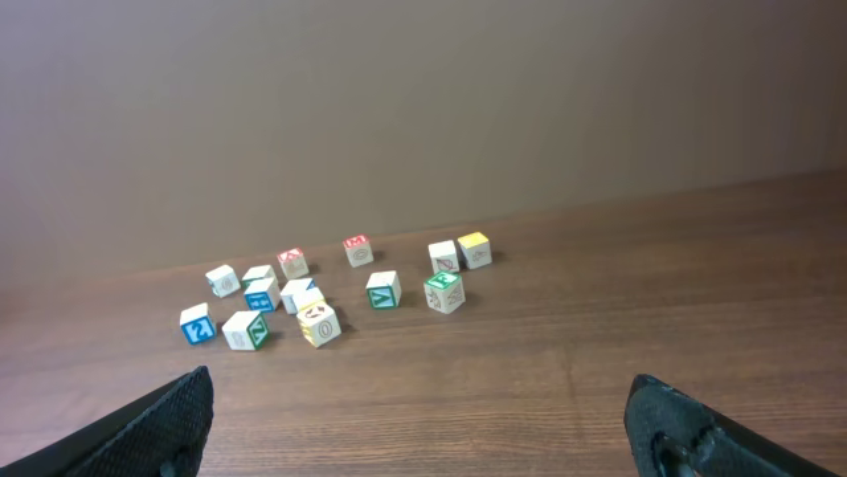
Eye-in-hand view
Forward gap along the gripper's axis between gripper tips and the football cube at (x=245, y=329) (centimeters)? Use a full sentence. The forward offset of the football cube at (x=245, y=329) from the gripper's fingertips along the tool axis is 28.4 cm.
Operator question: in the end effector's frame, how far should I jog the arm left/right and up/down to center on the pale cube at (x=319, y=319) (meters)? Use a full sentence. The sideways and vertical offset from the gripper's axis to the pale cube at (x=319, y=319) is 0.100 m left and 0.177 m down.
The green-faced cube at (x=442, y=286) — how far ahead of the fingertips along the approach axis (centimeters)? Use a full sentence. In the gripper's forward direction, the gap from the tips to the green-faced cube at (x=442, y=286) measures 30.2 cm.
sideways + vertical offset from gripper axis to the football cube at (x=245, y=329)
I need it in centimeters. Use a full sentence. The in-plane displacement from the gripper axis to the football cube at (x=245, y=329) amounts to 17.9 cm left and 19.4 cm down.
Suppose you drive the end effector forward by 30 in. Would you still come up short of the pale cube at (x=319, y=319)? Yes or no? no
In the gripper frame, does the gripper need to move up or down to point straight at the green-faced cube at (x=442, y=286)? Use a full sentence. For pointing at the green-faced cube at (x=442, y=286), the required vertical shift in the gripper's frame is down.
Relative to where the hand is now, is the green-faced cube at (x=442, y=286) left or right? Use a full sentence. The lateral correction needed for the green-faced cube at (x=442, y=286) is to the right.
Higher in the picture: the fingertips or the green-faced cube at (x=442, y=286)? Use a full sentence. In the picture, the green-faced cube at (x=442, y=286) appears higher than the fingertips.
